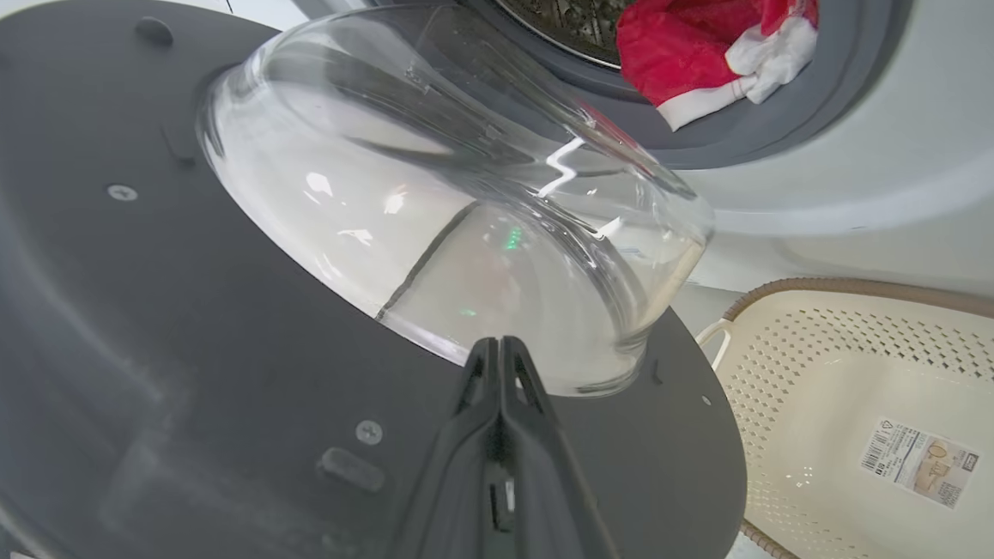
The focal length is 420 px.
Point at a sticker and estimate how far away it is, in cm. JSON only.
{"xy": [912, 456], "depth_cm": 37.5}
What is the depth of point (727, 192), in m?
0.373
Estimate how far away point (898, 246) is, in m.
0.285
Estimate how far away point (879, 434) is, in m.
0.404
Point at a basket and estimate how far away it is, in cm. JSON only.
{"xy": [877, 373], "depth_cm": 42.5}
